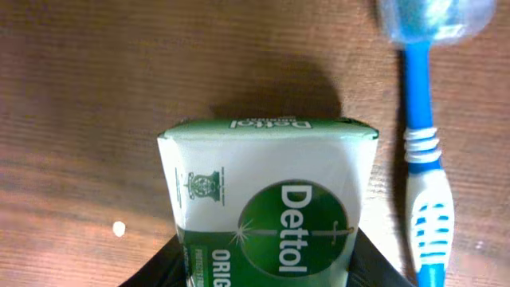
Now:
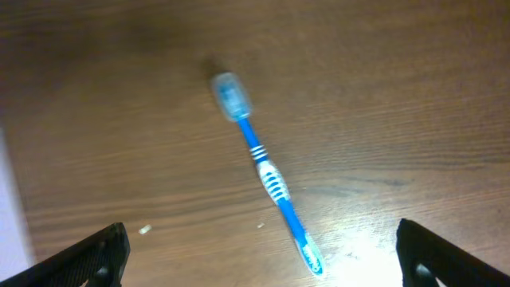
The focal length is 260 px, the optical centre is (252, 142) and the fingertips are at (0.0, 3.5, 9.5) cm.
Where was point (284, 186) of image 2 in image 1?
[450, 241]
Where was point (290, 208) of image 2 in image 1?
[439, 283]
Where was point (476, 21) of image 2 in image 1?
out of view
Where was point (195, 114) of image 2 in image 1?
out of view
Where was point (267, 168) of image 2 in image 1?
[438, 192]
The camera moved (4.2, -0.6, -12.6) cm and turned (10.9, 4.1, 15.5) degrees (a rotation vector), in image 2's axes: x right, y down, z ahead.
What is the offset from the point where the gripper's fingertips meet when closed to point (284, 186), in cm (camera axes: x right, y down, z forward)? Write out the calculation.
In image 1: (450, 241)
Lens distortion: small
With the camera's turn undone = (450, 241) rotated by (-10.9, -4.1, -15.5) degrees = (461, 237)
Shift in x = 461 - 284 = 177 px
Pixels from centre = 461 - 252 = 209 px
Depth = (focal length · move right - pixels from centre · move ahead) / shift = (260 · 4.2 - 209 · (-12.6)) / 177 = (1092 - (-2633.4)) / 177 = 3725.4 / 177 = 21.0 cm
Right of the camera = (x - centre x) · depth / focal length = (284 - 252) · 21.0 / 260 = 2.6 cm
Down from the camera = (y - centre y) · depth / focal length = (186 - 142) · 21.0 / 260 = 3.6 cm
Offset = (right, down, depth) - fingertips = (2.6, 3.6, 21.0) - (0.0, 3.5, 9.5) = (2.6, 0.1, 11.5) cm
Between the fingers? no
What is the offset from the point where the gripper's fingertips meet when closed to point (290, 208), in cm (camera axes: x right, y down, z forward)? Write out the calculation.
In image 1: (439, 283)
Lens distortion: small
With the camera's turn undone = (439, 283) rotated by (-10.9, -4.1, -15.5) degrees = (469, 285)
Shift in x = 469 - 290 = 179 px
Pixels from centre = 469 - 252 = 217 px
Depth = (focal length · move right - pixels from centre · move ahead) / shift = (260 · 4.2 - 217 · (-12.6)) / 179 = (1092 - (-2734.2)) / 179 = 3826.2 / 179 = 21.4 cm
Right of the camera = (x - centre x) · depth / focal length = (290 - 252) · 21.4 / 260 = 3.1 cm
Down from the camera = (y - centre y) · depth / focal length = (208 - 142) · 21.4 / 260 = 5.4 cm
Offset = (right, down, depth) - fingertips = (3.1, 5.4, 21.4) - (0.0, 3.5, 9.5) = (3.1, 1.9, 11.9) cm
Between the fingers? no
